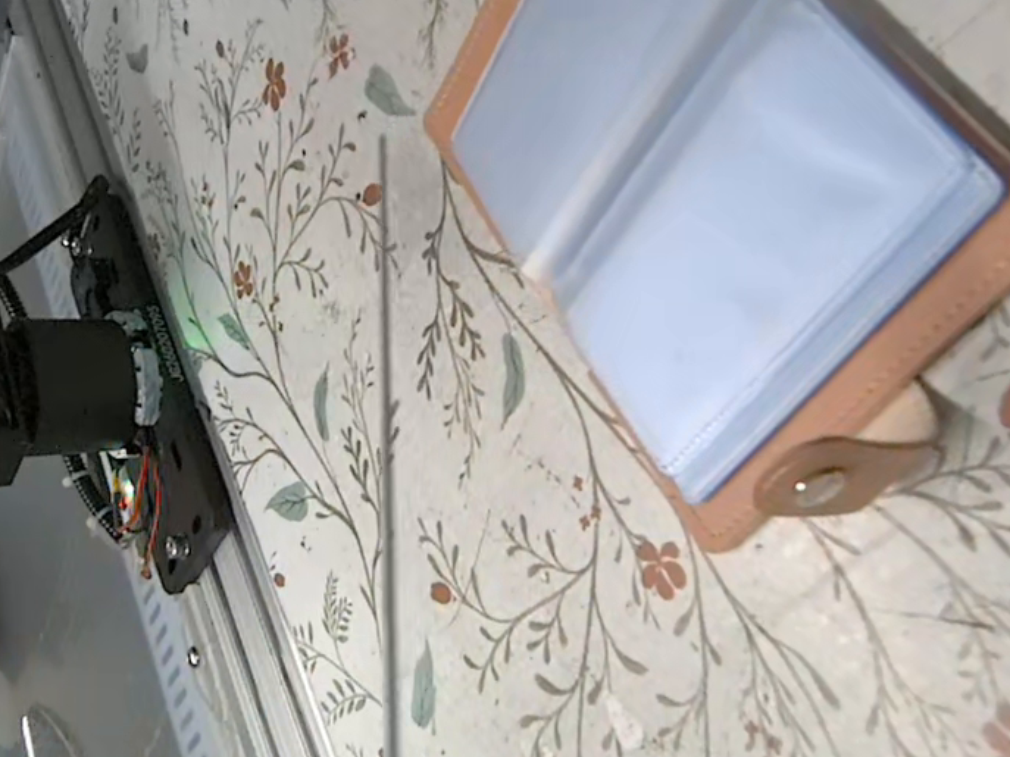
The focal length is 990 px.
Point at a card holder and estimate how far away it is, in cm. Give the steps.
Location: (762, 215)
Endpoints: (559, 312), (869, 27)
Size in the image = sqrt((869 - 559)**2 + (312 - 27)**2) = 421 px
Actual size ~ 9.8 cm
Distance = focal length * actual size / size in the image = 990 * 9.8 / 421 = 23.0 cm
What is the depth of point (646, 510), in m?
0.266
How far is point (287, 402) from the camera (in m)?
0.407
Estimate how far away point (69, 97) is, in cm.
58.8
